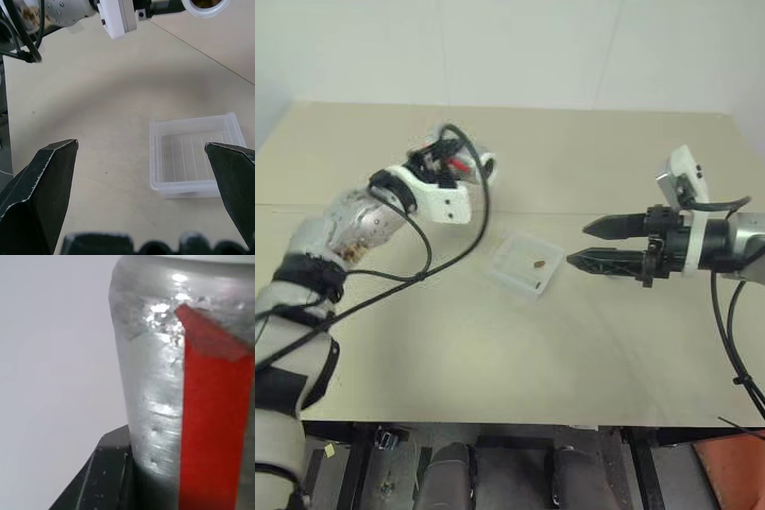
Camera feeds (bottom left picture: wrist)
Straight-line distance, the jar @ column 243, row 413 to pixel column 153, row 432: 0.015 m.
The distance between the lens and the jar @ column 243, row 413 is 0.057 m.
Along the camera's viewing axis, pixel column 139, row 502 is 0.077 m out.
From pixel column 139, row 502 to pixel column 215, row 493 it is 0.020 m.
